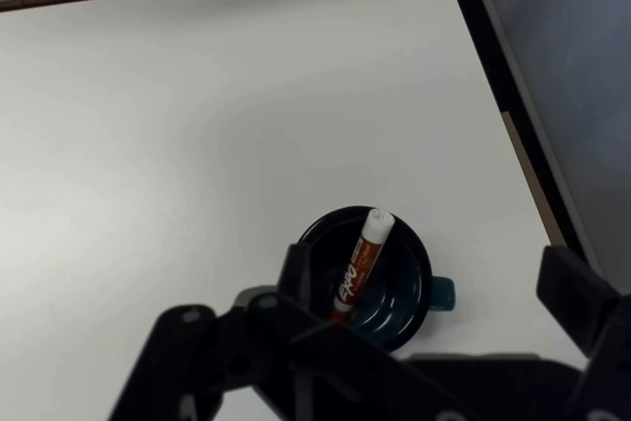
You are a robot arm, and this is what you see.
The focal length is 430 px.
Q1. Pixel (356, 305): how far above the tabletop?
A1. ~3.1 centimeters

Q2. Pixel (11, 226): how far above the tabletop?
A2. ~0.0 centimeters

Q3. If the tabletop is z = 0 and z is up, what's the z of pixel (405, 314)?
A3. ~7.2 centimeters

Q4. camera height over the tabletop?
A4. ~38.2 centimeters

